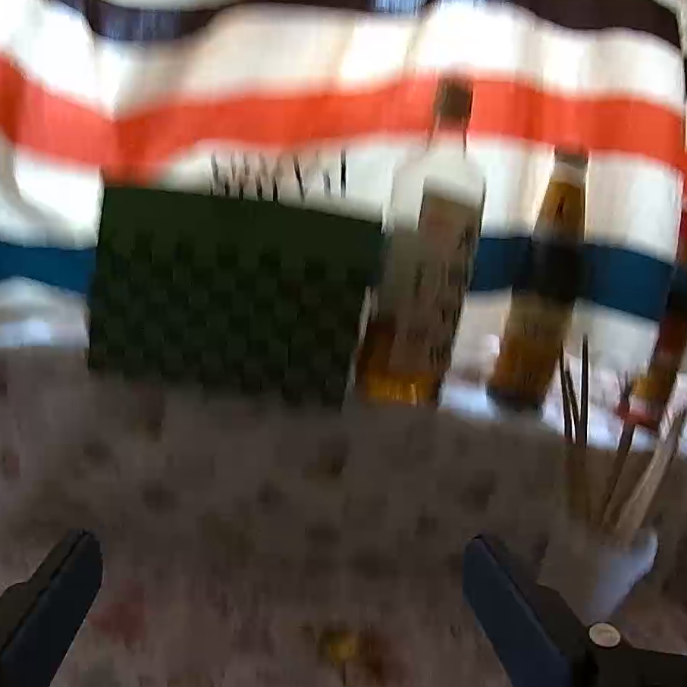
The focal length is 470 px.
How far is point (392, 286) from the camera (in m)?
0.319
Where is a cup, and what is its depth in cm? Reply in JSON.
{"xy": [618, 569], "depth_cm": 25.7}
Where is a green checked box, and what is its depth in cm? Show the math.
Pixel: (227, 291)
Edge pixels: (215, 390), (247, 199)
Span in the image = √((247 − 215)² + (390 − 199)²) = 194 px
True span ≈ 12.1 cm
Distance = focal length × true span ÷ span in the image = 470 × 12.1 ÷ 194 = 29.3 cm
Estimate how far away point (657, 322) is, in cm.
30.7
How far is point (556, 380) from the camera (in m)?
0.435
